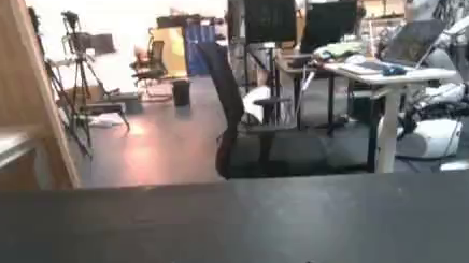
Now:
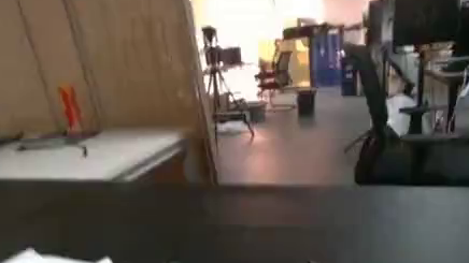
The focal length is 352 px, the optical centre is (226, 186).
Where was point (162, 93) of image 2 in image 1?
[2, 89]
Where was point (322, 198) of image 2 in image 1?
[142, 198]
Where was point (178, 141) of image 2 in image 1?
[21, 142]
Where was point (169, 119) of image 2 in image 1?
[12, 117]
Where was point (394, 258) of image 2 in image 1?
[183, 250]
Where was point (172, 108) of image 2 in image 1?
[15, 106]
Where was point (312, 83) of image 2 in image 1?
[188, 73]
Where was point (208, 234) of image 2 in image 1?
[18, 247]
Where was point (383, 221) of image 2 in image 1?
[187, 216]
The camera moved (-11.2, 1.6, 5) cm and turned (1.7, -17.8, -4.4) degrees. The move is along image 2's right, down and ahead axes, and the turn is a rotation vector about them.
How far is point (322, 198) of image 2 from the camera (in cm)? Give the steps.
Match in image 1: (142, 198)
Lens distortion: small
With the camera's turn undone = (142, 198) rotated by (-1.7, 17.8, 4.4) degrees = (252, 206)
Disparity in x = 252 - 322 = -70 px
Pixels from centre = 252 - 226 = 26 px
Depth = (focal length * move right - pixels from centre * move ahead) / disparity = (352 * (-11.2) - 26 * 5) / (-70) = (-3942.4 - 130) / (-70) = -4072.4 / (-70) = 58.2 cm
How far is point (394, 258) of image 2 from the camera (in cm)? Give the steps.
Match in image 1: (183, 250)
Lens distortion: small
With the camera's turn undone = (183, 250) rotated by (-1.7, 17.8, 4.4) degrees = (288, 262)
Disparity in x = 288 - 394 = -106 px
Pixels from centre = 288 - 226 = 62 px
Depth = (focal length * move right - pixels from centre * move ahead) / disparity = (352 * (-11.2) - 62 * 5) / (-106) = (-3942.4 - 310) / (-106) = -4252.4 / (-106) = 40.1 cm
